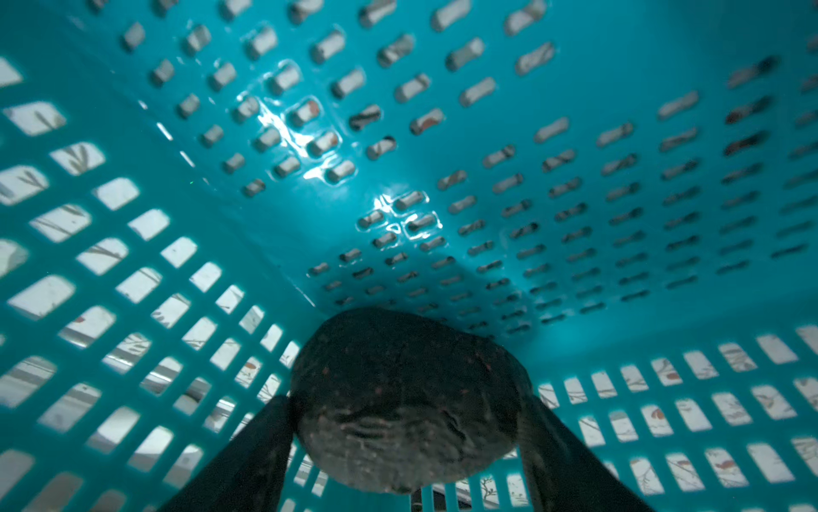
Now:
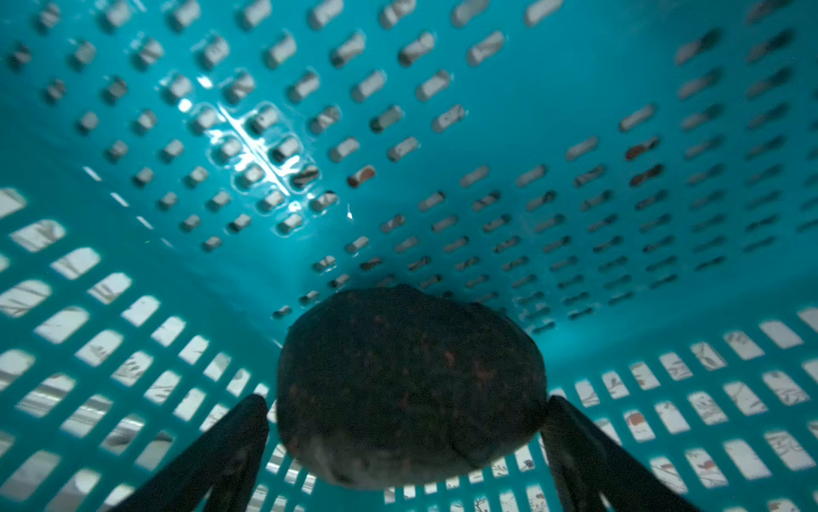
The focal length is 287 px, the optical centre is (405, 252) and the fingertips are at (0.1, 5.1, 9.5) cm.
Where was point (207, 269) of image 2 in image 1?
[247, 216]
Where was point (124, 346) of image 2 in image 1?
[163, 286]
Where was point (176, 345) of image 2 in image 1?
[213, 292]
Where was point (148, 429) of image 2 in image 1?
[185, 373]
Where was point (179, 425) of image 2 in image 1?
[215, 373]
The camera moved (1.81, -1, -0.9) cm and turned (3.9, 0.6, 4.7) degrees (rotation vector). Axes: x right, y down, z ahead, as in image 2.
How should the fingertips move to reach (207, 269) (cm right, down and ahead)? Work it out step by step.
Match in image 1: (247, 216)
Lens distortion: small
With the camera's turn undone = (247, 216) rotated by (-3.9, -0.6, -4.7) degrees = (242, 249)
Shift in x = 242 - 207 = 35 px
Pixels from centre = 242 - 405 = -163 px
Depth = (focal length · move right - pixels from centre · move ahead) / shift = (287 · 1.81 - (-163) · (-0.9)) / 35 = (519.47 - 146.7) / 35 = 372.77 / 35 = 10.7 cm
Right of the camera = (x - centre x) · depth / focal length = (207 - 405) · 10.7 / 287 = -7.4 cm
Down from the camera = (y - centre y) · depth / focal length = (269 - 252) · 10.7 / 287 = 0.6 cm
Offset = (right, down, depth) - fingertips = (-7.4, 0.6, 10.7) - (0.1, 5.1, 9.5) = (-7.5, -4.5, 1.2) cm
Between the fingers? no
